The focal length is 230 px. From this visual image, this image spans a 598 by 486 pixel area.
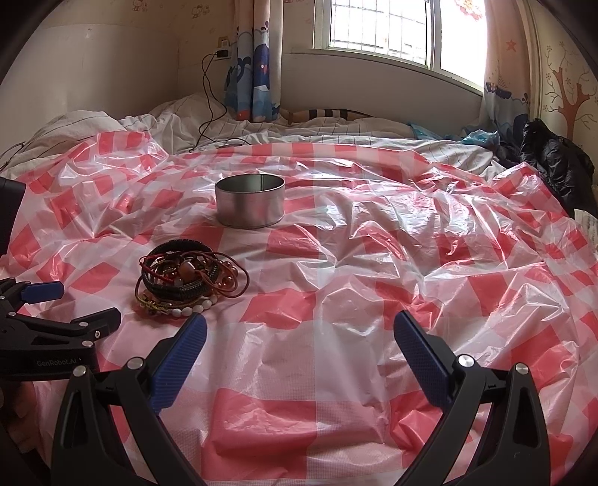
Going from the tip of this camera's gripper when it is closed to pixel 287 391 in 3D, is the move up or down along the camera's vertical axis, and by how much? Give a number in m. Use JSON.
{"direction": "down", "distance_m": 0.043}

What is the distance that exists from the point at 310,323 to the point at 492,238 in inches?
13.07

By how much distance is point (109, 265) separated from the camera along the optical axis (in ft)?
0.663

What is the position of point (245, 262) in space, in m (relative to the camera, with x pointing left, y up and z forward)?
(0.057, -0.012, 0.235)

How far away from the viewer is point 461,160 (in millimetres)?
638

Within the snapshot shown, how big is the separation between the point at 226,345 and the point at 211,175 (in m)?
0.394

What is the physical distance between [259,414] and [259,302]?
0.096m

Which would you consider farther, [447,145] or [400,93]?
[400,93]

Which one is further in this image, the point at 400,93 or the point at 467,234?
the point at 400,93

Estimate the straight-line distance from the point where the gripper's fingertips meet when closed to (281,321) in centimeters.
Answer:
3.5

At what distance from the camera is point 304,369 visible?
125 mm

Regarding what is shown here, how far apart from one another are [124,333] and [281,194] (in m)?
0.246

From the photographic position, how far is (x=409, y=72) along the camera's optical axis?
819 millimetres

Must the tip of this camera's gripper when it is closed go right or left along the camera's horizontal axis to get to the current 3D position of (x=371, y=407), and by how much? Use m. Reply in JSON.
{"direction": "right", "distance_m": 0.043}

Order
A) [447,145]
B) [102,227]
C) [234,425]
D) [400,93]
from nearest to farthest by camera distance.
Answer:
1. [234,425]
2. [102,227]
3. [447,145]
4. [400,93]

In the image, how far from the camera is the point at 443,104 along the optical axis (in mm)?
882

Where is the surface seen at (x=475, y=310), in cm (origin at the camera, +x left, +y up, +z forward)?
(-16.1, -5.5, 16.0)

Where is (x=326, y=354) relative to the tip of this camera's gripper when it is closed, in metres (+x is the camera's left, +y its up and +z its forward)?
(-0.015, -0.028, 0.005)

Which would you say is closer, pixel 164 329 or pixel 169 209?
pixel 164 329

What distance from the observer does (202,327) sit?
0.331 ft

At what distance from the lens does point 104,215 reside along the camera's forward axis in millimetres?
311

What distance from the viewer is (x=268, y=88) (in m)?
0.831

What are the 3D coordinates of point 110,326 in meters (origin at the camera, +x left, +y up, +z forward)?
(0.147, -0.059, 0.126)

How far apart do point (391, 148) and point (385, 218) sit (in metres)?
0.505

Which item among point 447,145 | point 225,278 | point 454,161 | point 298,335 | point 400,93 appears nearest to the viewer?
point 298,335

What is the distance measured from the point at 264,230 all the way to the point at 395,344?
20.4 centimetres

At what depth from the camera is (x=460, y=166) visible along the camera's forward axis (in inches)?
24.62
